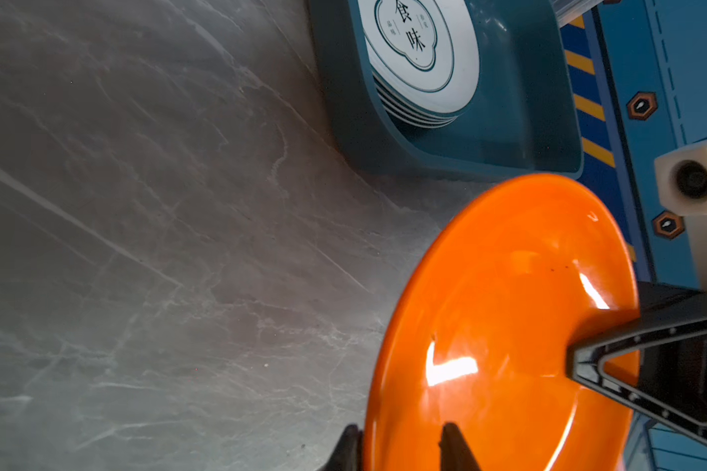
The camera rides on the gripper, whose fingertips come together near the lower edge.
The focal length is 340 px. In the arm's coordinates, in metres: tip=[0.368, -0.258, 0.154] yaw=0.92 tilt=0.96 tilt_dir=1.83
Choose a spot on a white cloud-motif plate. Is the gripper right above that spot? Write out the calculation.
White cloud-motif plate: pixel (415, 17)
Where the gripper would land: (398, 446)
Offset right in the picture ≈ 0.112 m
Offset up in the picture ≈ 0.297 m
Picture right, in the arm's axes = (cos(yaw), sin(yaw)) = (cos(0.92), sin(0.92)) = (0.606, 0.796)
Picture up, in the arm's axes = (-sin(yaw), cos(yaw)) = (-0.796, 0.606)
Move = offset right × picture right + offset up × picture up = 0.112 × (0.606, 0.796) + 0.297 × (-0.796, 0.606) = (-0.169, 0.269) m
New position = tip + move = (0.368, -0.258) + (-0.169, 0.269) = (0.199, 0.011) m
Length of the move = √((-0.169)² + 0.269²) = 0.318 m
Lined up (within 0.02 m)? 0.318 ≥ 0.02, so no
